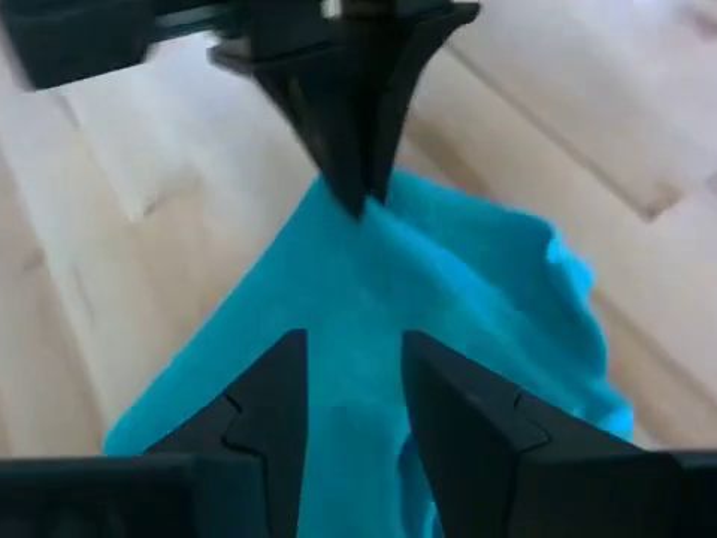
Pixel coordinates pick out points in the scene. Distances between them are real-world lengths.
> How far would I have to move to get from point [429, 187] to point [35, 411] in a straight line?
Best guess: 20.1 centimetres.
> How far would I have to move to get from point [453, 65] to point [82, 462] in a straight line?
Best guess: 24.0 centimetres.
> How far would I have to move to get from point [432, 472] to point [671, 142] in a straight line?
Best guess: 18.2 centimetres.
> Does point [429, 187] appear deeper in the image than point [82, 462]? Reply YES or NO.
YES
> Need to know if point [432, 472] is further from the camera than point [671, 142]. Reply YES or NO.
NO
> From this vantage point, how far off is point [42, 326]?
Estimated at 22.1 centimetres.
